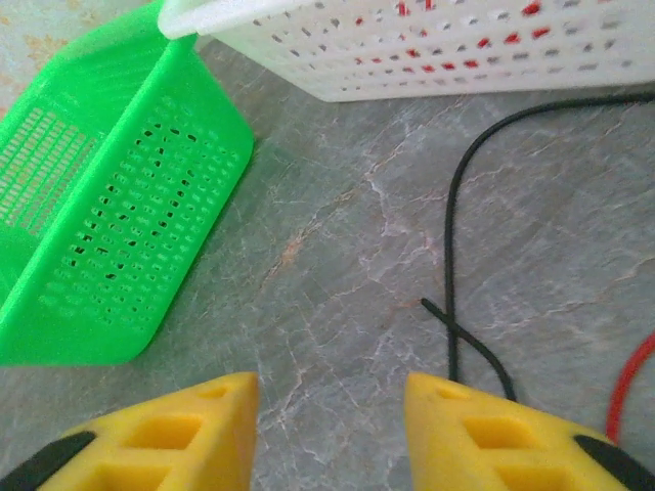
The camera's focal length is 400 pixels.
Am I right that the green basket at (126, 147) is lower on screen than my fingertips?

no

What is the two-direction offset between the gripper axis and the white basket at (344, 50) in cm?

0.6 centimeters right / 7.2 centimeters up

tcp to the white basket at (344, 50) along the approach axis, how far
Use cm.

~13.8 centimeters

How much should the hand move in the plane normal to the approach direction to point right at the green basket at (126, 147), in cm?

10.4 centimeters left / 2.8 centimeters up

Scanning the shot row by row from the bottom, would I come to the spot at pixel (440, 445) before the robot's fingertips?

yes

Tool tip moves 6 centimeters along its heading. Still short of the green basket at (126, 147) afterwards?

yes

